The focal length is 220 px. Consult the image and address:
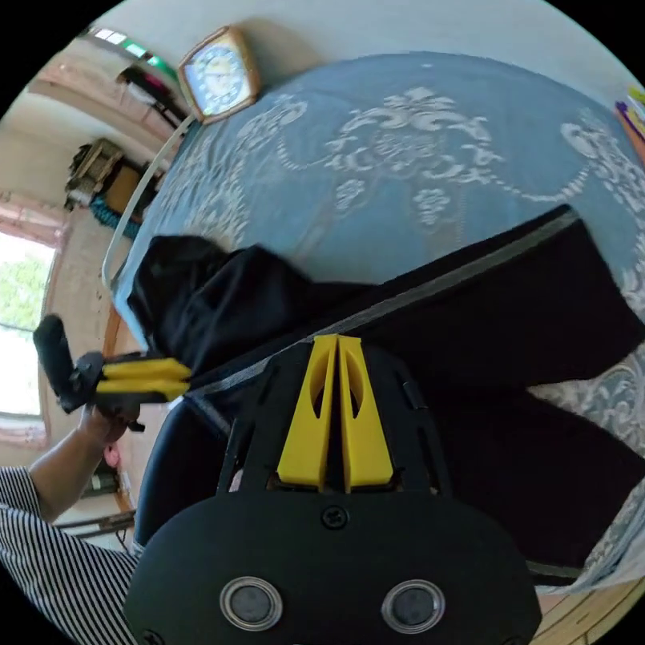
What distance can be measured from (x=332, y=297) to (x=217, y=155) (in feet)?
2.37

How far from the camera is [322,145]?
0.38 metres

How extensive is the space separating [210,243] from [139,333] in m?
0.40

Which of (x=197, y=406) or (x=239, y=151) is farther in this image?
(x=239, y=151)

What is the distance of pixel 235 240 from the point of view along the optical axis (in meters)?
0.43

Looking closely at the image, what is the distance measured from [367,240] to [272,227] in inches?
7.22

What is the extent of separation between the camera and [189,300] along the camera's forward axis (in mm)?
425

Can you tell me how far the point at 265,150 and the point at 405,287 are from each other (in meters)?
0.52

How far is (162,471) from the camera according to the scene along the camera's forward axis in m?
0.32

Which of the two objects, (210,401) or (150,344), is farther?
(150,344)

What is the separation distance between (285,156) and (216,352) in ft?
1.41

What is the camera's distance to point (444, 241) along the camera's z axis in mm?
245

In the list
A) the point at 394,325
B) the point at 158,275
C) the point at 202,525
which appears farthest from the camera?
the point at 158,275

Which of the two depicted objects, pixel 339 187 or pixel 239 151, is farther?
pixel 239 151

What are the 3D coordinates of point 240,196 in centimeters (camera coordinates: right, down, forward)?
(-18.7, -29.0, 46.0)

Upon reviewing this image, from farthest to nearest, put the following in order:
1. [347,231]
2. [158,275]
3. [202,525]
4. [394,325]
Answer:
[158,275] > [347,231] > [394,325] > [202,525]

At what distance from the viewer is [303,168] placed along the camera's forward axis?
15.22 inches

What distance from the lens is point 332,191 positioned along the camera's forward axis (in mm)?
339

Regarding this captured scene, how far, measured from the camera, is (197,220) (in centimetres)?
53.4

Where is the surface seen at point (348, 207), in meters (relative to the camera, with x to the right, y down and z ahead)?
(0.038, -0.174, 0.318)

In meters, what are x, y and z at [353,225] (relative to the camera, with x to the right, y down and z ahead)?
(0.043, -0.139, 0.307)

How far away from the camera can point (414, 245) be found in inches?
10.29

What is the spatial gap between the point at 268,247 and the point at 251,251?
0.341 feet
